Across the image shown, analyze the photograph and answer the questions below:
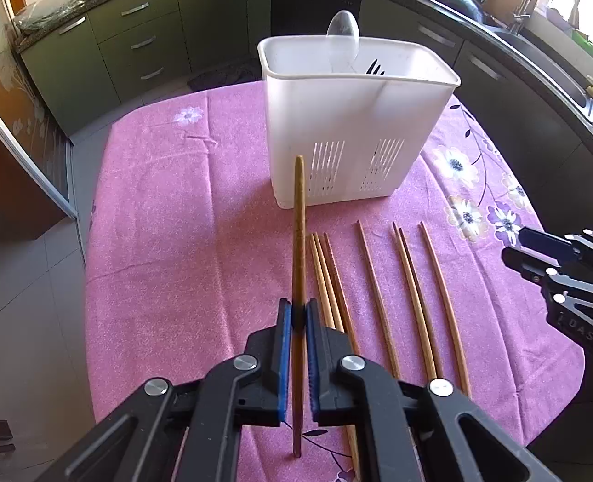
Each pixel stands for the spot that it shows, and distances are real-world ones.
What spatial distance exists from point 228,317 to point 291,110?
0.572 ft

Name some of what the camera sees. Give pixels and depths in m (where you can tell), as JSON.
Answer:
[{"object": "counter", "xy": [505, 57], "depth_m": 0.436}, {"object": "clear spoon", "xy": [344, 36]}, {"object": "pink tablecloth", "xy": [189, 232], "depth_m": 0.271}, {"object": "white utensil holder", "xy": [350, 121], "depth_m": 0.184}]

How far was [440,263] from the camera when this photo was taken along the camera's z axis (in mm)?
268

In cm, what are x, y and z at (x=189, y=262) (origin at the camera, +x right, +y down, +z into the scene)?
(-10.2, 2.1, 25.7)

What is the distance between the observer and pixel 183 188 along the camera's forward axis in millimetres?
294

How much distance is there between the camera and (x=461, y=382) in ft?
0.699

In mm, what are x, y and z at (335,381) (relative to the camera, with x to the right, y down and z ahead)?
(12, 42, 76)

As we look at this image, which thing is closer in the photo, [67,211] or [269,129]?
[269,129]

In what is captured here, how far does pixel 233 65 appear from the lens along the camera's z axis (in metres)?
1.562

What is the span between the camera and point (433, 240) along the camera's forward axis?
0.279 meters

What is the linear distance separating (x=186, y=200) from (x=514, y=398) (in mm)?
421

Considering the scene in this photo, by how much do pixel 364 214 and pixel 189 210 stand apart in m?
0.183

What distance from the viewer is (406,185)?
31.0 cm

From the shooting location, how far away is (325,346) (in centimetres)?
8.9

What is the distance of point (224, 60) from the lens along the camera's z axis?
1.501m

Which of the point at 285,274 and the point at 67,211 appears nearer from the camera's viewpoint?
the point at 285,274

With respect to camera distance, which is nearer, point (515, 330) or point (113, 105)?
point (515, 330)

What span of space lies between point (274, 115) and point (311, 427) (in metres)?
0.241
